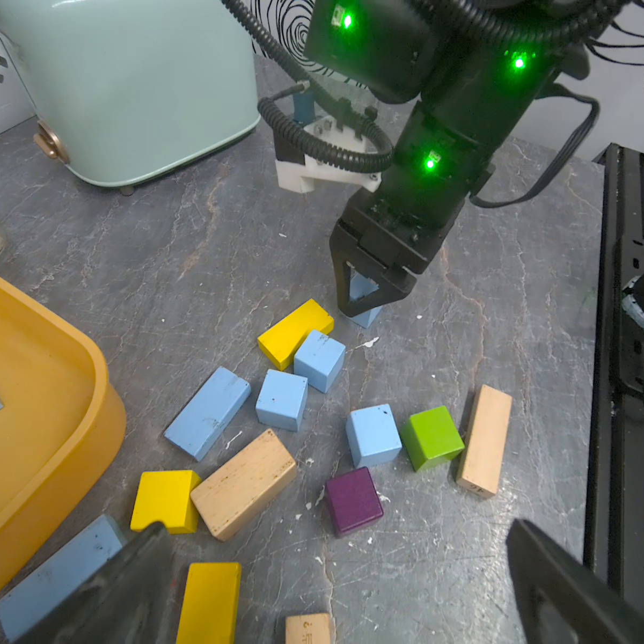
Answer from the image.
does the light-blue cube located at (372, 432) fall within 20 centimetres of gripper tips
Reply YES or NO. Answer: YES
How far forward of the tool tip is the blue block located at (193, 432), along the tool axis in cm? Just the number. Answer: 12.9
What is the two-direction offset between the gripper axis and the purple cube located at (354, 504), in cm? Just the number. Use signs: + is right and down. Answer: (0.9, 10.2)
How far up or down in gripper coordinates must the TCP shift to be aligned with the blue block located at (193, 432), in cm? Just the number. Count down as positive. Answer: 8.7
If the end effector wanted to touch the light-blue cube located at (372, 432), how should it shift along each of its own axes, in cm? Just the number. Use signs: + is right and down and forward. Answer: (2.2, 8.4, 12.5)
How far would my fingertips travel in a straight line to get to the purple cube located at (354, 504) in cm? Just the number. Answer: 13.5
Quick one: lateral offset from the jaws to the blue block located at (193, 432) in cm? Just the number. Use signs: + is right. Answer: -10.1
